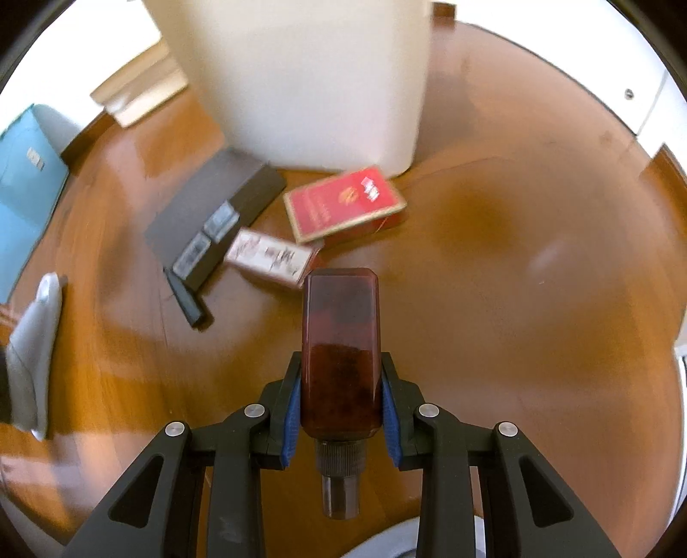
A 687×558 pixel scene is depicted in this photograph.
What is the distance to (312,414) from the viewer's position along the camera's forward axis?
94 mm

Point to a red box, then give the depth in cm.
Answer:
(343, 204), 19.0 cm

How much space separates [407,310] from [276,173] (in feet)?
0.540

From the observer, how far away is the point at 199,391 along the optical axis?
17.0 centimetres

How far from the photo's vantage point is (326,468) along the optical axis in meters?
0.097

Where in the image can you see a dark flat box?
(206, 214)

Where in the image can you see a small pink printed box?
(270,255)

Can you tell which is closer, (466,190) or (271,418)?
(271,418)

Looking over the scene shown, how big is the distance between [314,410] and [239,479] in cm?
4.8

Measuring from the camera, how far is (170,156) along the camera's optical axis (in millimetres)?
283

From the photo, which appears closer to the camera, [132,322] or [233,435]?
[233,435]

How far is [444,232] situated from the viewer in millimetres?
200

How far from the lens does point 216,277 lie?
8.00 inches

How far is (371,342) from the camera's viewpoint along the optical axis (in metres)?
0.102

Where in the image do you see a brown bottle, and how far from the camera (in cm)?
(341, 343), 10.2 cm

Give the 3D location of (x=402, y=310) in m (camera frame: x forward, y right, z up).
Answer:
(0.181, 0.048, -0.014)

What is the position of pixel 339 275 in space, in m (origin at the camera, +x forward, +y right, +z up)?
(0.112, 0.002, 0.006)

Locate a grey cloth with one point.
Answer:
(34,343)

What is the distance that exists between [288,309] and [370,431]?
0.371 ft

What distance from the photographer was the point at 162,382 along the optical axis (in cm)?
17.4

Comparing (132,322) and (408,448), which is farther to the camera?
(132,322)

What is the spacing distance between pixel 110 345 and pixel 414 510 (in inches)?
11.80
